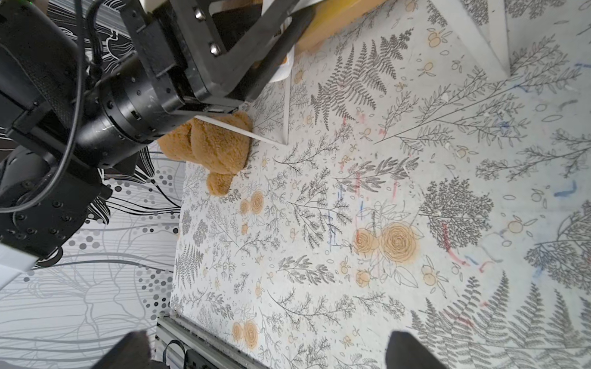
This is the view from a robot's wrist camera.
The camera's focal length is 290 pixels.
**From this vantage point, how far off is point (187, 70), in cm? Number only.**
18.2

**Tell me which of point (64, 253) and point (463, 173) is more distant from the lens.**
point (64, 253)

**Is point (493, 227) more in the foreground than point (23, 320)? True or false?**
true

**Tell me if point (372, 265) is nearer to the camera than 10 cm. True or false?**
false

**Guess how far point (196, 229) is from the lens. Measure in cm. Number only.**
66.9

